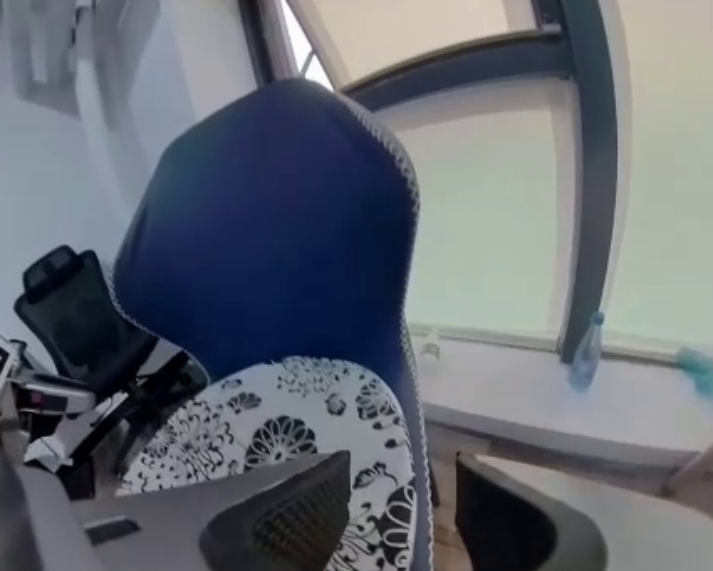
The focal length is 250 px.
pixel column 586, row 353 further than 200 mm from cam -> Yes.
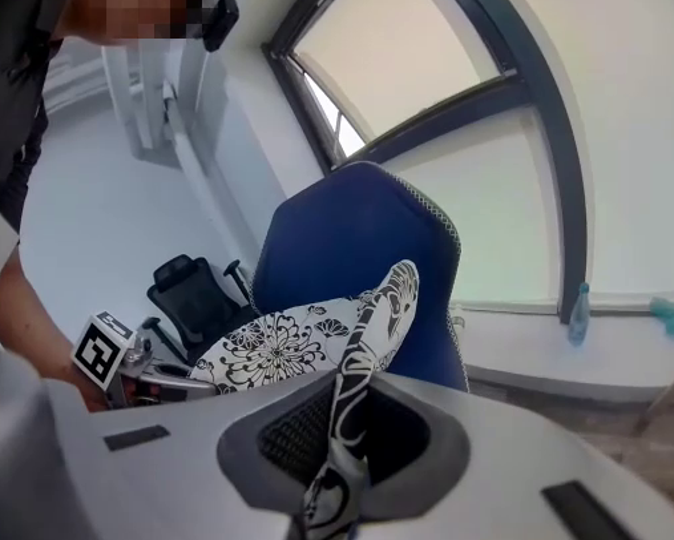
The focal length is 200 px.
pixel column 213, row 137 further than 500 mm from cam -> Yes.
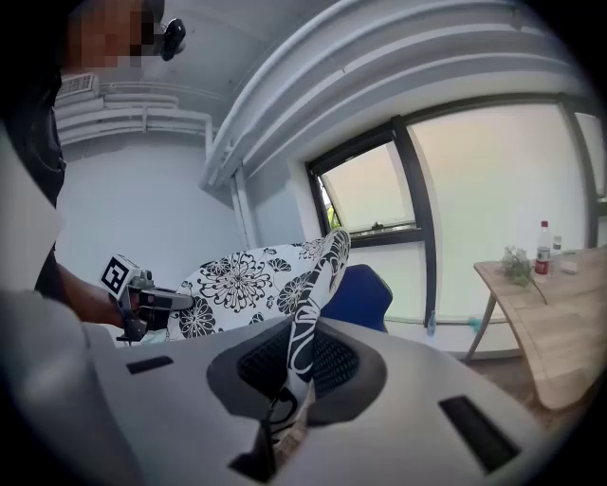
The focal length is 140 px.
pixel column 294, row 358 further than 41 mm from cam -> Yes.
